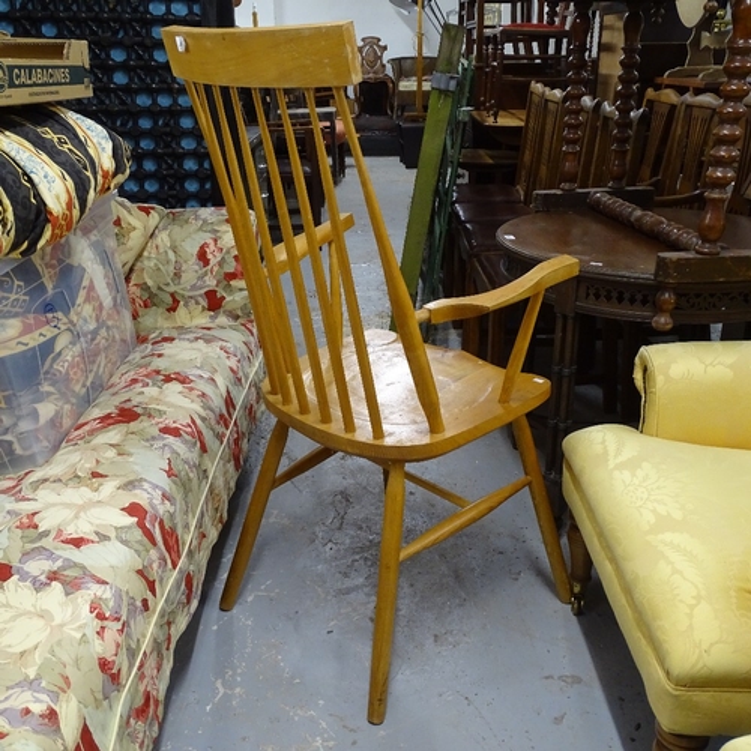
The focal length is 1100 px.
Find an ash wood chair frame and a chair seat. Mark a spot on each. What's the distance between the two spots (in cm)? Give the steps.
Ash wood chair frame: at (331, 329), depth ≈ 162.3 cm
Chair seat: at (403, 404), depth ≈ 181.0 cm
Gap in the image plane ≈ 16.1 cm
Depth gap = 181.0 - 162.3 = 18.7 cm
Straight-line distance = √(gap in the image plane² + depth gap²) = √(16.1² + 18.7²) = 24.7 cm
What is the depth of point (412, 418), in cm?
175.8
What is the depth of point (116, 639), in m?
1.429
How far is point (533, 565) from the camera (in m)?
2.073
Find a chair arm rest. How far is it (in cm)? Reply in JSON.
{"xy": [502, 293], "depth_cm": 169.6}
